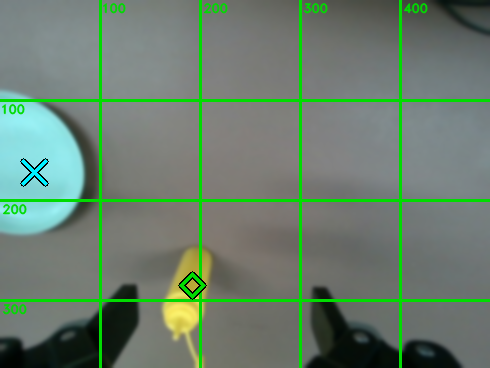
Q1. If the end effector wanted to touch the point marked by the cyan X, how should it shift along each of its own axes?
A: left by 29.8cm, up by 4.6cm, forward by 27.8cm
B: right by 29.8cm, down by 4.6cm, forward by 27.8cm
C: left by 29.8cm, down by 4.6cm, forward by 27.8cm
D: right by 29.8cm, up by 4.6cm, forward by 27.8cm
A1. A

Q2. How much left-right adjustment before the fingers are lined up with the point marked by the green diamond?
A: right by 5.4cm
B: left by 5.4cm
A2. B

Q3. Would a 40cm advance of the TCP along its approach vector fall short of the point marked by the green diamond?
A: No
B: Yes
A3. A

